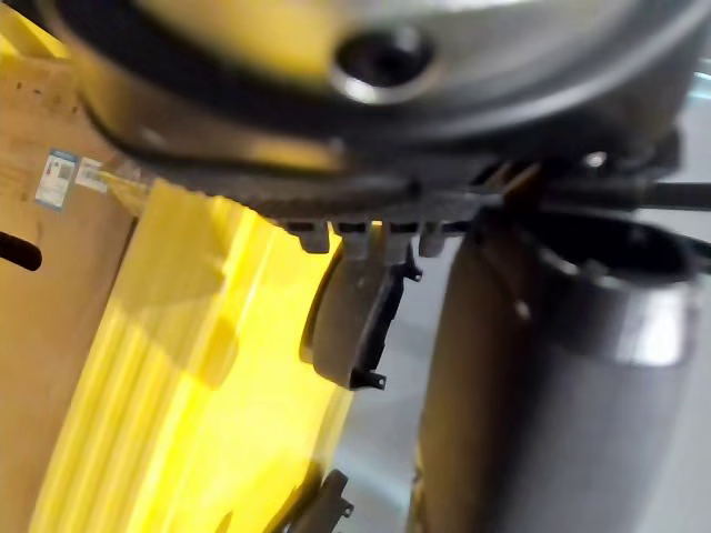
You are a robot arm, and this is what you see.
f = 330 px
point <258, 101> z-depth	42 mm
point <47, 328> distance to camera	365 mm
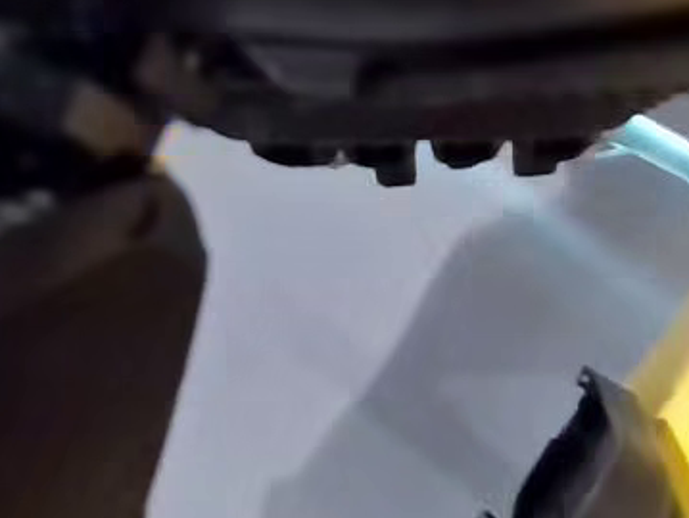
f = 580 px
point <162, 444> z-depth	63 mm
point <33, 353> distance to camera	46 mm
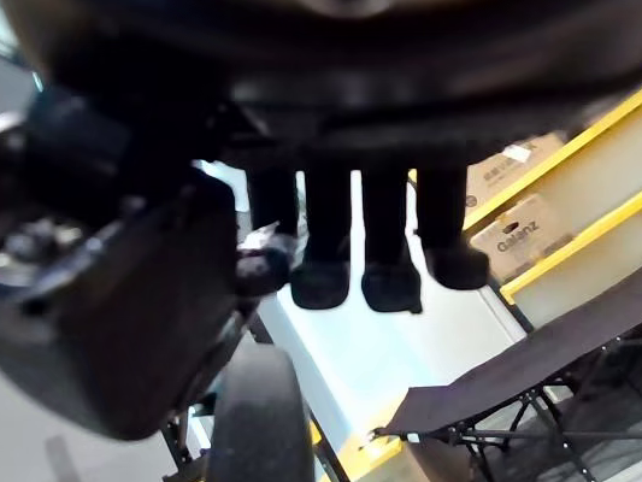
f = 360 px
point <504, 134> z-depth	59 mm
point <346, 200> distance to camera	98 mm
